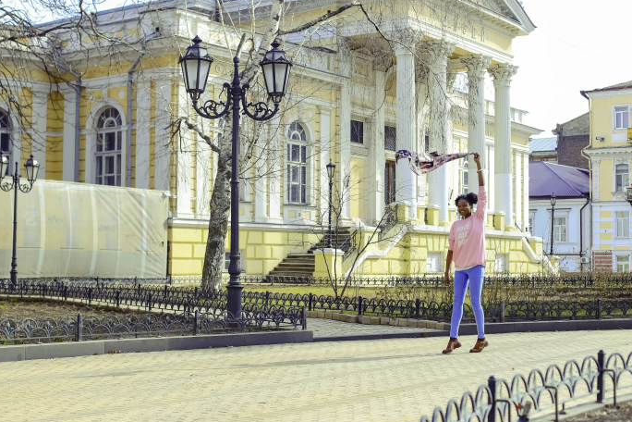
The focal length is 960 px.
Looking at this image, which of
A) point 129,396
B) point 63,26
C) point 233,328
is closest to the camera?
point 129,396

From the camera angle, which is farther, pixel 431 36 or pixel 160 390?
pixel 431 36

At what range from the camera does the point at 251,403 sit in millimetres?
8338

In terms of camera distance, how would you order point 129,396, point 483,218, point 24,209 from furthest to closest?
1. point 24,209
2. point 483,218
3. point 129,396

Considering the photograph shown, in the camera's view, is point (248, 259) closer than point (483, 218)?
No

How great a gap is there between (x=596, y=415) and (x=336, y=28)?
22.1 m

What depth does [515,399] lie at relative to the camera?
649cm

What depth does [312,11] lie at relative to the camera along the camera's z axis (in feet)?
119

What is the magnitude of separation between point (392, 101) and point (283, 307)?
25822mm

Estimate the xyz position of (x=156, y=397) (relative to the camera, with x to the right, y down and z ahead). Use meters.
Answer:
(-1.44, 1.68, 8.66)

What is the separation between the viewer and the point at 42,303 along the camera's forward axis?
18.9 meters

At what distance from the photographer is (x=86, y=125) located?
32299 millimetres

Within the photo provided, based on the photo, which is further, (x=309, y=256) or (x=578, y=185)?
(x=578, y=185)

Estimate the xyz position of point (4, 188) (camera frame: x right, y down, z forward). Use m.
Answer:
(-8.15, -0.59, 24.96)

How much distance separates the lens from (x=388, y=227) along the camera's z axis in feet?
113

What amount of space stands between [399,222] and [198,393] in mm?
25401

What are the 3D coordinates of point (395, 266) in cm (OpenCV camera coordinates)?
(277, 196, 3353)

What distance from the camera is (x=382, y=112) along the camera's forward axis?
1541 inches

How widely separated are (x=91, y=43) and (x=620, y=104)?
37.1 m

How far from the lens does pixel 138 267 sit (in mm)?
29323

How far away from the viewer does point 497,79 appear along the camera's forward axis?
136 ft

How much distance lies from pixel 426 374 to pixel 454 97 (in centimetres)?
3447

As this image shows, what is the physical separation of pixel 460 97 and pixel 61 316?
3122cm
